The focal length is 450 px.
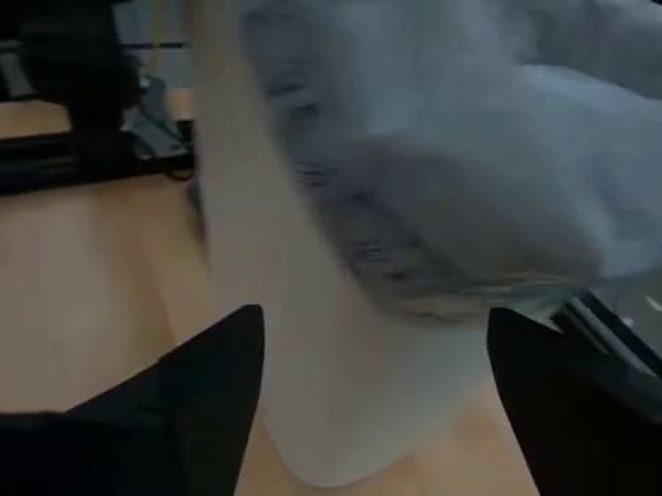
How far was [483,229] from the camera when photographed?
3.91 inches

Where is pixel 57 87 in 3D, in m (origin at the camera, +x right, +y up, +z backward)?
(-0.248, 0.145, -0.400)

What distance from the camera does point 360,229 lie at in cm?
11.1

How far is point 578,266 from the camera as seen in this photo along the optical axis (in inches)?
3.69

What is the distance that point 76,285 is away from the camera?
39.0 centimetres

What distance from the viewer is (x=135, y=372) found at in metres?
0.342

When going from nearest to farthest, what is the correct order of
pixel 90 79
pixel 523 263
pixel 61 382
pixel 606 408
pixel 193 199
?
pixel 606 408 < pixel 523 263 < pixel 61 382 < pixel 90 79 < pixel 193 199

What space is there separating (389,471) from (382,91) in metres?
0.289

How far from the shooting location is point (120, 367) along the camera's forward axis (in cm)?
34.3

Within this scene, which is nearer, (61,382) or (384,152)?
(384,152)

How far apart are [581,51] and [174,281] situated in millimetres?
352

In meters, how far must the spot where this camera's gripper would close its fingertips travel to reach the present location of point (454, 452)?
0.275

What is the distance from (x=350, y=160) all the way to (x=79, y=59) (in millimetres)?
381

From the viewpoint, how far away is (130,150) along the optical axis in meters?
0.484

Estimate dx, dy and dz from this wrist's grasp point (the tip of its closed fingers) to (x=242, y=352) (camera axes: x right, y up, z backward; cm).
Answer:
(-2.7, -0.1, 2.2)

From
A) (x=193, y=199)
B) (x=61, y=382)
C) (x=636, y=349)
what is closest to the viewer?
(x=61, y=382)

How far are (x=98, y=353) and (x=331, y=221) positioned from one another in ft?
1.021

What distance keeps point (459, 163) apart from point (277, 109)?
47 millimetres

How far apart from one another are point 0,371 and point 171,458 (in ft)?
1.157

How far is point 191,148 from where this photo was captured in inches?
20.24

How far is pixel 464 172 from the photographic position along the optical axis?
0.099 metres

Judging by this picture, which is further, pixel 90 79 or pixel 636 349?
pixel 636 349

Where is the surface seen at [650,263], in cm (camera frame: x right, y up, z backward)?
(7.3, -0.4, -10.1)

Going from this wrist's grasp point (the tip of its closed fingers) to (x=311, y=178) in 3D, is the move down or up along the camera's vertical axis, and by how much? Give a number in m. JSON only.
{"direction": "up", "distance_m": 0.036}

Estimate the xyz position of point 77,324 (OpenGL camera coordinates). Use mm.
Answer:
(-207, -63, -363)

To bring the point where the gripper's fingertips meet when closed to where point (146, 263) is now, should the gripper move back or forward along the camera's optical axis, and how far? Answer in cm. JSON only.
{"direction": "forward", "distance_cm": 31.0}

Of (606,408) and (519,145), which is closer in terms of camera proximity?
(606,408)
